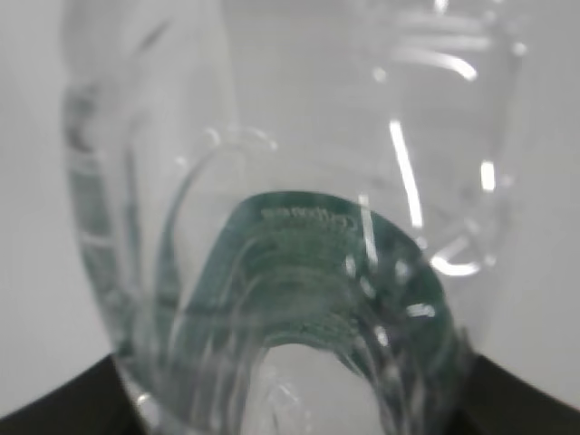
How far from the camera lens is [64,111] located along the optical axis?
0.320 meters

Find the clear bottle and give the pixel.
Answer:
[290,181]

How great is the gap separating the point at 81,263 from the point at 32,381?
0.086 meters

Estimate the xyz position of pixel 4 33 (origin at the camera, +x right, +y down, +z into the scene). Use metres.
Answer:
(-0.173, -0.100, 0.268)

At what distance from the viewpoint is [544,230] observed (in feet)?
0.980

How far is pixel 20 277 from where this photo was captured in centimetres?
27.1

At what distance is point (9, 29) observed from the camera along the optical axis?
10.73 inches

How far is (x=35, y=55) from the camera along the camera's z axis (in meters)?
0.298

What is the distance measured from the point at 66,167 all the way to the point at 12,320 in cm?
11.1

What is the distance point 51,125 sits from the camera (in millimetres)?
311

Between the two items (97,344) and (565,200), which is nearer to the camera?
(565,200)

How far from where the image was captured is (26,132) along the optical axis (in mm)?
285

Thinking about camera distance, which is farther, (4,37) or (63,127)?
(63,127)

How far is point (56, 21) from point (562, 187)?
1.203 feet

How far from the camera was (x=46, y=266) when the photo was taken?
0.975 feet

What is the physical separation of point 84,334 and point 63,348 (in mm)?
27

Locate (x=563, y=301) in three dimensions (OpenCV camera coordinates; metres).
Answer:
(0.176, 0.065, 0.290)
